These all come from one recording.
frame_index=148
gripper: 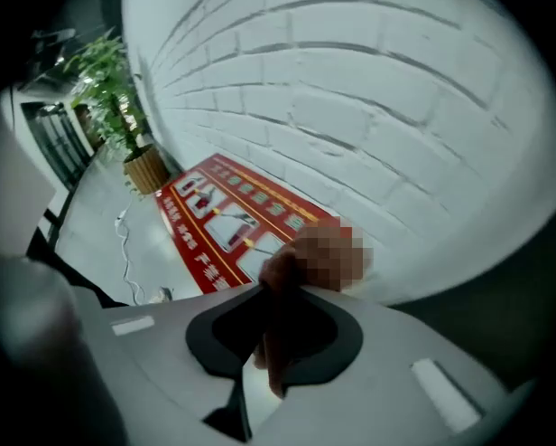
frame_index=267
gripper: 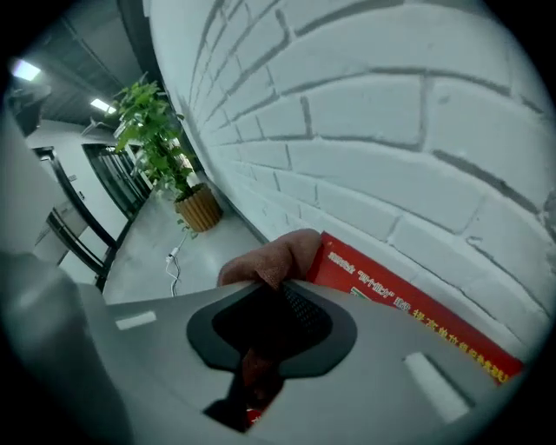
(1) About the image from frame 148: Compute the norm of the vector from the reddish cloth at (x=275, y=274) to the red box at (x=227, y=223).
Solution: About 11.8 cm.
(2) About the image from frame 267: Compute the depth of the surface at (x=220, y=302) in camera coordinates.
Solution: 6.6 cm or so.
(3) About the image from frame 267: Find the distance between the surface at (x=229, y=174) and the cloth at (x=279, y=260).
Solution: About 66.9 cm apart.
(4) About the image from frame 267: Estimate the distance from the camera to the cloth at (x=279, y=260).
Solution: The depth is 10.5 cm.
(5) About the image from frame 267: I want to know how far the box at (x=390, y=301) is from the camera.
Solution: It's about 7.4 cm away.
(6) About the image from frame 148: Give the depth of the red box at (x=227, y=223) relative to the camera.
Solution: Close to 18.6 cm.
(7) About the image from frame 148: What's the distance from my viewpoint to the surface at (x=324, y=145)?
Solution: 18.0 cm.
